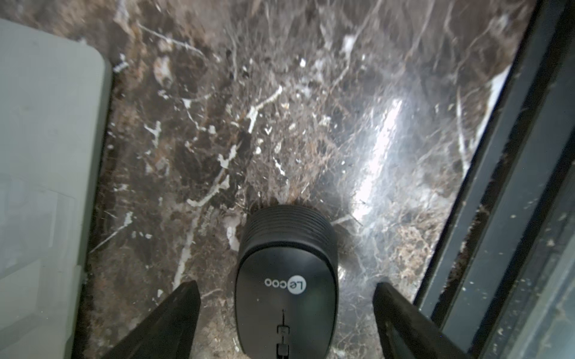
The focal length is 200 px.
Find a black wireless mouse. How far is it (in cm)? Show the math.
Location: (286, 279)
Edge pixels: (235, 282), (337, 282)
Size in pixels = 337 − 235 = 102 px
Real size ≈ 5.4 cm
Depth = focal length × real size ÷ size in pixels = 200 × 5.4 ÷ 102 = 10.6 cm
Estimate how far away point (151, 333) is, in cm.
6.5
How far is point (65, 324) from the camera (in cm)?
13.7
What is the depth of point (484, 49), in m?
0.108
